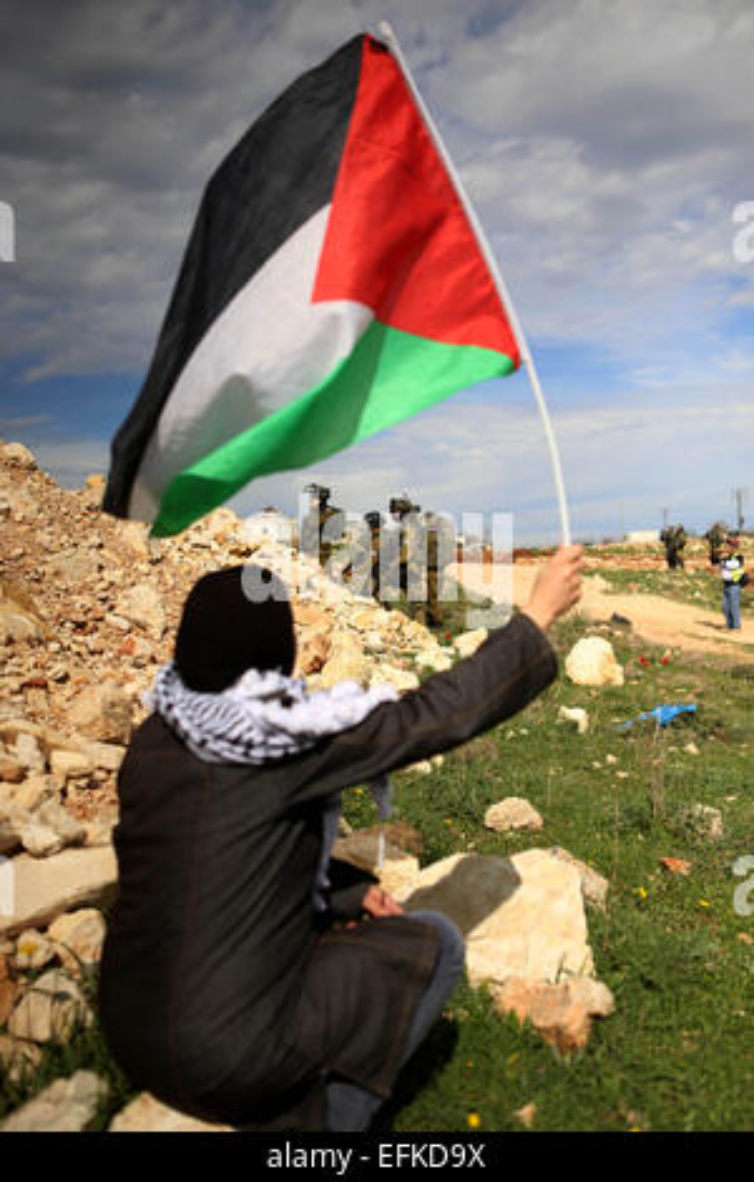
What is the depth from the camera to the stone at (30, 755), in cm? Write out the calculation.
Opposite edges: (19, 732), (43, 771)
Actual size parallel to the image plane ≈ 24.3 cm
Size in pixels = √((43 − 19)² + (771 − 732)²) = 46 px
Focal length ≈ 830 px
Depth = focal length × actual size / size in pixels = 830 × 24.3 / 46 = 438.5 cm
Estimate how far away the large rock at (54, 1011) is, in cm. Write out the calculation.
Opposite edges: (11, 1036), (77, 982)
Actual size parallel to the image plane ≈ 27.4 cm
Size in pixels = √((77 − 11)² + (1036 − 982)²) = 85 px
Depth = focal length × actual size / size in pixels = 830 × 27.4 / 85 = 267.6 cm
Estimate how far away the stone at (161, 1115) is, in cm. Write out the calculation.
Opposite edges: (108, 1127), (232, 1128)
Actual size parallel to the image plane ≈ 31.7 cm
Size in pixels = √((232 − 108)² + (1128 − 1127)²) = 124 px
Depth = focal length × actual size / size in pixels = 830 × 31.7 / 124 = 212.2 cm
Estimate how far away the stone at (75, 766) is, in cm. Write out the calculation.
Opposite edges: (49, 763), (95, 768)
Actual size parallel to the image plane ≈ 24.7 cm
Size in pixels = √((95 − 49)² + (768 − 763)²) = 46 px
Depth = focal length × actual size / size in pixels = 830 × 24.7 / 46 = 445.7 cm
